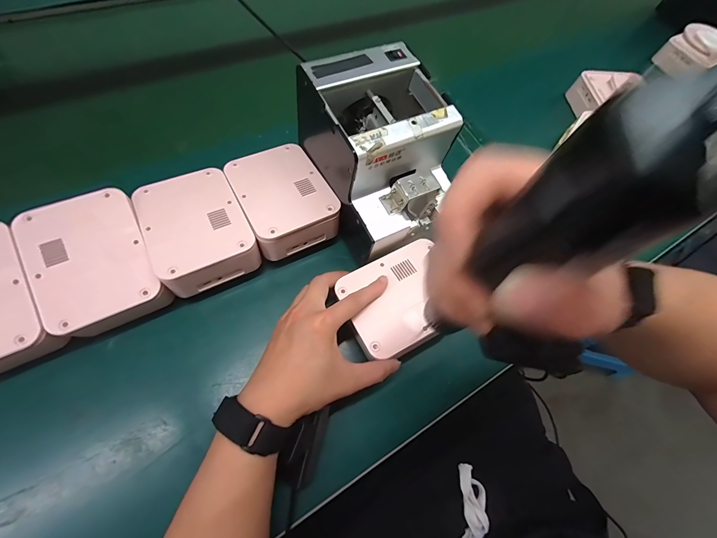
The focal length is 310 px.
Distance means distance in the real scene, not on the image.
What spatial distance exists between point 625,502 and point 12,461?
4.738 ft

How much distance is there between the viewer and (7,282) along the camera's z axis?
276 millimetres

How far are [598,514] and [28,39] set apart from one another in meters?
1.22

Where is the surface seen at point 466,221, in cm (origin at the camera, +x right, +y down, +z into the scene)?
(4.4, -1.9, 12.8)

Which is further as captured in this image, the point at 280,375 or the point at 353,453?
the point at 353,453

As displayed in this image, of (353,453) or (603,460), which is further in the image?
(603,460)

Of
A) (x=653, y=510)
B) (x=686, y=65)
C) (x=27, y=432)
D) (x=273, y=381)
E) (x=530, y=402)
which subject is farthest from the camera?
(x=653, y=510)

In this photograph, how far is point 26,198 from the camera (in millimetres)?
430

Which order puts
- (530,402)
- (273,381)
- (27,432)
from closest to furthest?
(273,381) < (27,432) < (530,402)

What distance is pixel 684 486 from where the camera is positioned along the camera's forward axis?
876 mm

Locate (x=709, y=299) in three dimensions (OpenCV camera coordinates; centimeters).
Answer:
(23.2, 2.0, 20.6)

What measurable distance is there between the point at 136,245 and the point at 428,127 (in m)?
0.31

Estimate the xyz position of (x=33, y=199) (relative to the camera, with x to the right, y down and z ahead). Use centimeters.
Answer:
(-44.4, -9.4, 42.8)

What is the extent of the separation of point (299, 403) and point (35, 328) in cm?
24.3

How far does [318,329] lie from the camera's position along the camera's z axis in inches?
10.51

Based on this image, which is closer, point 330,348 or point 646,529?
point 330,348

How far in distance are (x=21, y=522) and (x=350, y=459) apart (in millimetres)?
282

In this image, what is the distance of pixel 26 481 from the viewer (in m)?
0.27

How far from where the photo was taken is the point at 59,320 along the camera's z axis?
0.28 m

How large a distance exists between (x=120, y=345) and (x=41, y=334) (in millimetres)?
68

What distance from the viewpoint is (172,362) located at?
33.4 centimetres

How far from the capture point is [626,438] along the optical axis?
3.171 ft

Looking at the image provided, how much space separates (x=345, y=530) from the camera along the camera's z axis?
1.162 feet
